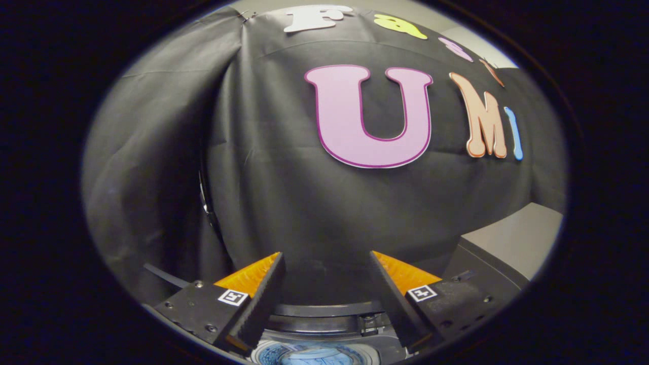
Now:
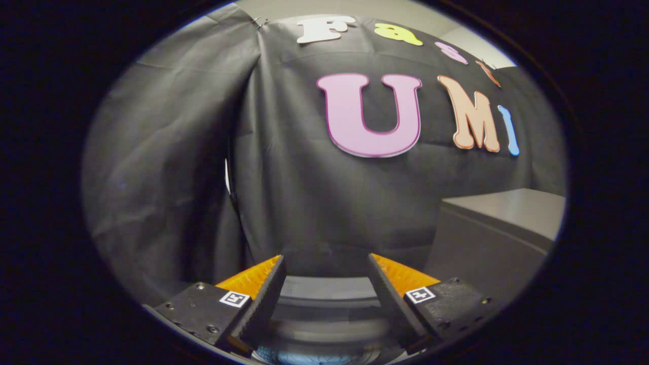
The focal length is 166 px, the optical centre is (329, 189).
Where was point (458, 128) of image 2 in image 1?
[471, 134]
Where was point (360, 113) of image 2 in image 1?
[359, 114]
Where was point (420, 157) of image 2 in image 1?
[427, 167]
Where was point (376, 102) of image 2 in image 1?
[379, 100]
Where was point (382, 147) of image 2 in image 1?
[386, 157]
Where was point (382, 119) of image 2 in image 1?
[385, 121]
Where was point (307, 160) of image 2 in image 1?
[294, 174]
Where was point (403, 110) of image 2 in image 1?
[411, 111]
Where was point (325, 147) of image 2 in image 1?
[315, 156]
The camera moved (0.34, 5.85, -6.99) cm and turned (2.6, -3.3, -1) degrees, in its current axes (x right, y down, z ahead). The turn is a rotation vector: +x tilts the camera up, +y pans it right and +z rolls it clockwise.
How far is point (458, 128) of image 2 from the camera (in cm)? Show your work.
In image 1: (471, 134)
Lens distortion: too large to triangulate
Depth by eye ≈ 34.2 cm
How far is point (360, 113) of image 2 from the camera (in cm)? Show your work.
In image 1: (359, 114)
Lens distortion: too large to triangulate
Depth by eye ≈ 36.6 cm
